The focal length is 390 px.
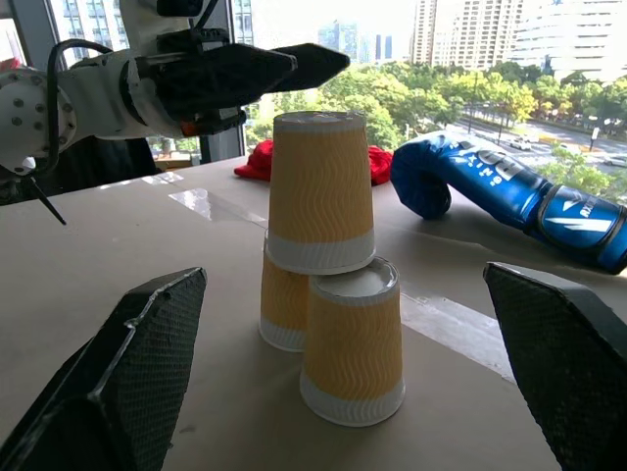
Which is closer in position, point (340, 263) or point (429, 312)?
point (340, 263)

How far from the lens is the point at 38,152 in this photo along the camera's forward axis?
0.908 ft

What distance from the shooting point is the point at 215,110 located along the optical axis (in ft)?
0.78

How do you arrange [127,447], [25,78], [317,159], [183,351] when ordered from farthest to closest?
[25,78], [317,159], [183,351], [127,447]

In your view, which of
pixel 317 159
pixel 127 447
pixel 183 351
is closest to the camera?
pixel 127 447

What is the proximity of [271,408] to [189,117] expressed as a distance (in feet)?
0.61

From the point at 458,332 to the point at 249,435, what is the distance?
164mm

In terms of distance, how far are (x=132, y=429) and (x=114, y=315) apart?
0.02m

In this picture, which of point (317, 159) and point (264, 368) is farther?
point (264, 368)

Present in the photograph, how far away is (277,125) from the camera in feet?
0.69

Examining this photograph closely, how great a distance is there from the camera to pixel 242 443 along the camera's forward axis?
215mm

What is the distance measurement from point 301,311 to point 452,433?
119mm

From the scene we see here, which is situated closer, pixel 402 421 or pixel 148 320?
pixel 148 320

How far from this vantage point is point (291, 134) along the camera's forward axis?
0.20m

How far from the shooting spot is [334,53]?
248 millimetres

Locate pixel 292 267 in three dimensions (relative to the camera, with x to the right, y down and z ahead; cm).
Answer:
(-0.9, 1.9, 22.5)

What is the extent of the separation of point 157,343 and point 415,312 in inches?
10.58

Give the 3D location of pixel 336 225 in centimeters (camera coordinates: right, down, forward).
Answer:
(1.5, -0.5, 21.3)

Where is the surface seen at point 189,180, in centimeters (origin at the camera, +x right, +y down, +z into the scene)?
(-21.6, -9.9, 70.6)

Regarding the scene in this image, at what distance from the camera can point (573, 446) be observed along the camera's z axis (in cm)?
6.8

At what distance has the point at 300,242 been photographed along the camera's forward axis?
0.22m

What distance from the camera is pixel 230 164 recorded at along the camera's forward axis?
789 mm

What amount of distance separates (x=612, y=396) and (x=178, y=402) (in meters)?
0.08
